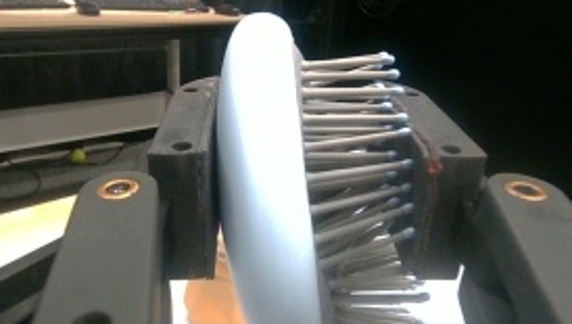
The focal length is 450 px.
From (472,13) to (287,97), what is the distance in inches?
54.31

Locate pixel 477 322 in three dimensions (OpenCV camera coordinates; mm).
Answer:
(33, 28, 79)

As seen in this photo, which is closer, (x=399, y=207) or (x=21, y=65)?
(x=399, y=207)

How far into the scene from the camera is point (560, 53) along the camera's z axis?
44.36 inches

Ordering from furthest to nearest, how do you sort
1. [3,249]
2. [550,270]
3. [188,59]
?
[188,59] > [3,249] > [550,270]

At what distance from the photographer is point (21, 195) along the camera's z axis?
5.797 feet

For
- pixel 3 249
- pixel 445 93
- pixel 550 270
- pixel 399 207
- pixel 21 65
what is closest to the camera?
pixel 550 270

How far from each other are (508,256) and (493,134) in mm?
1347

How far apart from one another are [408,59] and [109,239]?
152.9 centimetres

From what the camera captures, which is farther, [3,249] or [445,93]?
[445,93]

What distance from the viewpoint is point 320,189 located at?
0.310 feet

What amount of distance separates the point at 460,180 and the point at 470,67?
1367 millimetres

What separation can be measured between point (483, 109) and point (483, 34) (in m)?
0.212

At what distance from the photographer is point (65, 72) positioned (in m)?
1.655

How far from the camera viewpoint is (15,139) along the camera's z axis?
5.196 feet

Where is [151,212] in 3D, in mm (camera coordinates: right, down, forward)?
(-21, 8, 72)

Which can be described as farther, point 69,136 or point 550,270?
point 69,136

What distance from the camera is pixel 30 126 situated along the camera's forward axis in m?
1.601

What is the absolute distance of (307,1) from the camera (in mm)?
1623

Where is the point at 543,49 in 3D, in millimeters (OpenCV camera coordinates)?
(656, -288, 1157)

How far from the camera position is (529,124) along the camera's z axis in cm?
121.3

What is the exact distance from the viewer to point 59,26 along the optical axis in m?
1.070

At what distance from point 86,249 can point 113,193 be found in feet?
0.051
